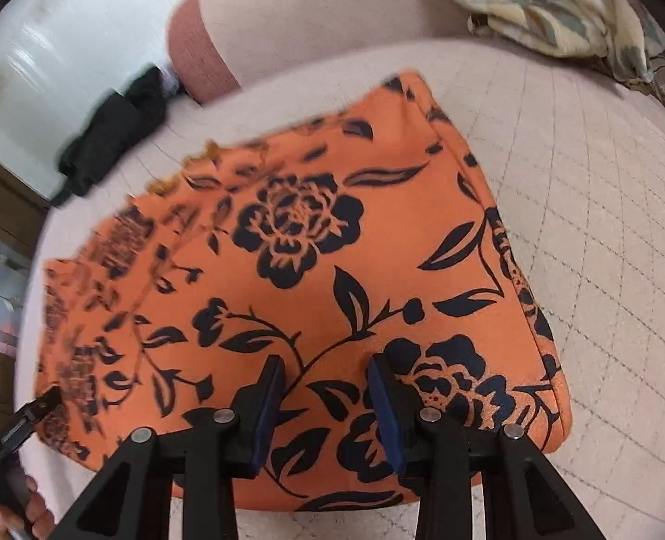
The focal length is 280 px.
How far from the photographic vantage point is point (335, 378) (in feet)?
0.400

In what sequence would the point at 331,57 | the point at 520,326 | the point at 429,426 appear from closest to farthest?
the point at 429,426, the point at 520,326, the point at 331,57

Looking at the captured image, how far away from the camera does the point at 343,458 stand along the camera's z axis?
106mm

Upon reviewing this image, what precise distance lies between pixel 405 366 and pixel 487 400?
40 millimetres

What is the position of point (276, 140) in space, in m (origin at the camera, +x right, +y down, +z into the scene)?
(-0.044, -0.105, 0.211)

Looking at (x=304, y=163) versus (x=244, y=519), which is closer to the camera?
(x=244, y=519)

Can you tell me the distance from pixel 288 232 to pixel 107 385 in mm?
167

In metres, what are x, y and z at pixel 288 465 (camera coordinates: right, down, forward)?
(-0.020, 0.091, 0.109)

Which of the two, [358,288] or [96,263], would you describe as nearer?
[358,288]

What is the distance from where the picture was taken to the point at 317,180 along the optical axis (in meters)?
0.178

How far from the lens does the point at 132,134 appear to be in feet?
0.951

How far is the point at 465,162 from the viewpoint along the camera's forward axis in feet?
0.488

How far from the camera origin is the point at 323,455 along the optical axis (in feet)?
0.356

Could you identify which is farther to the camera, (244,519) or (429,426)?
(244,519)

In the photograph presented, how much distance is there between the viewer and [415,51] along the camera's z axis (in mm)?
257

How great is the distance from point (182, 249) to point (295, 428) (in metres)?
0.146

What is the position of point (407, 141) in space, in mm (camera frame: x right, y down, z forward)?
(50, -86, 172)

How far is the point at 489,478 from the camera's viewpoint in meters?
0.052

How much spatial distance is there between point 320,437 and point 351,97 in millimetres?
269

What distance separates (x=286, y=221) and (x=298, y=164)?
0.049m

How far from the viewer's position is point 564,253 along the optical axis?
134 millimetres

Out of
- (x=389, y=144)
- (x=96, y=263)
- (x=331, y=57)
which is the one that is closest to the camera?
(x=389, y=144)

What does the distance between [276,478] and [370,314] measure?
93mm
